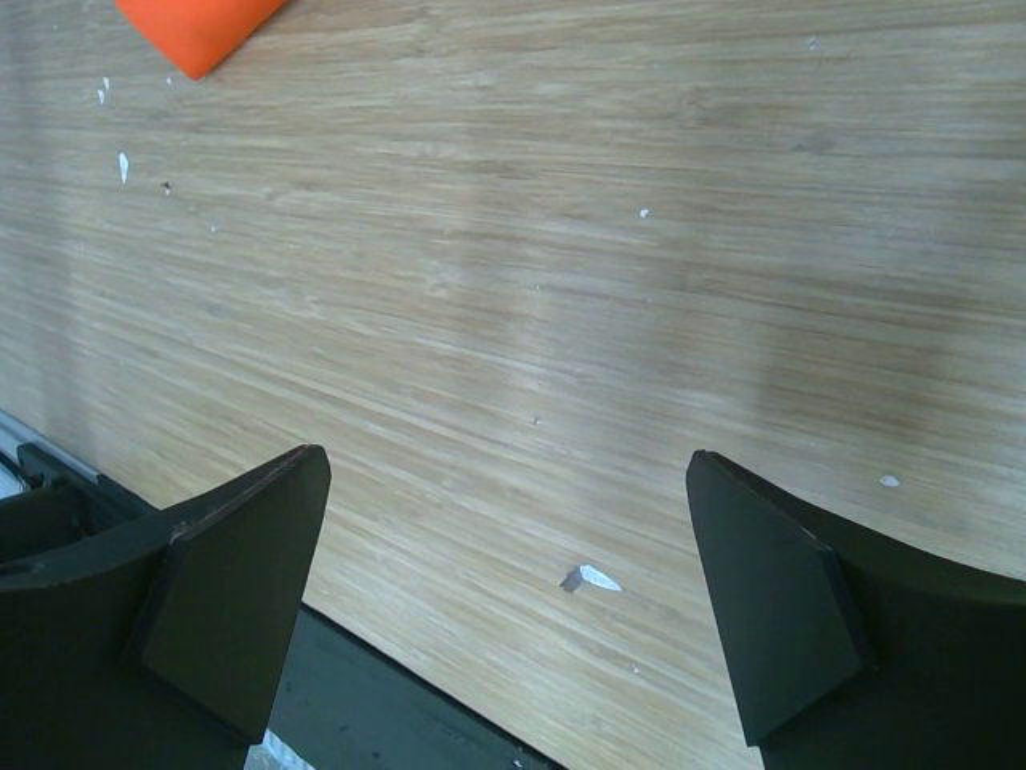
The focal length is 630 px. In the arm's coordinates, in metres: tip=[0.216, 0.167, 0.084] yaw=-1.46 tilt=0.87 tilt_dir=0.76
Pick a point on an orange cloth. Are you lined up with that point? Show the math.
Orange cloth: pixel (194, 32)
Where the gripper would land if lowered straight down: (634, 401)
Offset right in the picture ≈ -0.196 m
Offset up in the picture ≈ 0.138 m
Picture right, in the arm's axes = (cos(yaw), sin(yaw)) = (cos(-1.46), sin(-1.46)) = (0.111, -0.994)
Picture up, in the arm's axes = (-sin(yaw), cos(yaw)) = (0.994, 0.111)
Move = offset right × picture right + offset up × picture up = -0.196 × (0.111, -0.994) + 0.138 × (0.994, 0.111) = (0.115, 0.210) m
New position = tip + move = (0.216, 0.167) + (0.115, 0.210) = (0.331, 0.377) m
Distance to move = √(0.115² + 0.210²) = 0.239 m
Lined up (within 0.02 m)? 0.239 ≥ 0.02, so no
